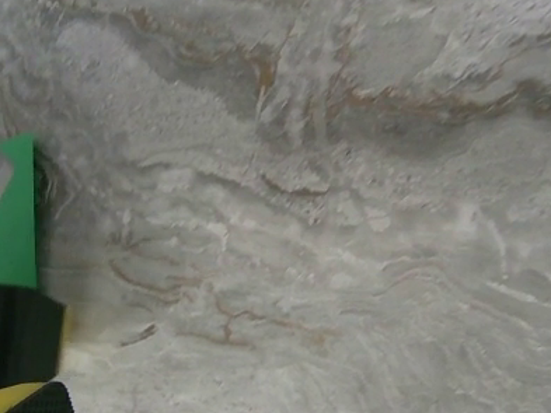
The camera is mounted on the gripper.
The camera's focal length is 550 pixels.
<question>What depth would a depth sensor at the camera report for point (x=390, y=304)?
A: 28 centimeters B: 13 centimeters C: 58 centimeters</question>
<answer>A</answer>
<question>What depth would a depth sensor at the camera report for point (x=232, y=125)?
A: 33 centimeters B: 10 centimeters C: 18 centimeters</question>
<answer>A</answer>
<question>What depth would a depth sensor at the camera report for point (x=323, y=123)?
A: 53 centimeters B: 32 centimeters C: 11 centimeters D: 19 centimeters</question>
<answer>B</answer>
<question>What depth would a depth sensor at the camera report for point (x=89, y=241)?
A: 52 centimeters B: 80 centimeters C: 34 centimeters D: 23 centimeters</question>
<answer>C</answer>
<question>What depth would a depth sensor at the camera report for point (x=529, y=174)?
A: 6 centimeters B: 27 centimeters C: 57 centimeters D: 13 centimeters</question>
<answer>B</answer>
<question>What depth would a depth sensor at the camera report for point (x=90, y=118)?
A: 52 centimeters B: 73 centimeters C: 37 centimeters D: 26 centimeters</question>
<answer>C</answer>
<question>What's the length of the vector from point (x=232, y=125) to point (x=323, y=123)?
A: 32 centimeters B: 6 centimeters C: 10 centimeters D: 18 centimeters</question>
<answer>B</answer>
<question>How far into the scene is point (x=295, y=184), counting from the camera?
A: 31 centimeters B: 7 centimeters C: 15 centimeters D: 4 centimeters</question>
<answer>A</answer>
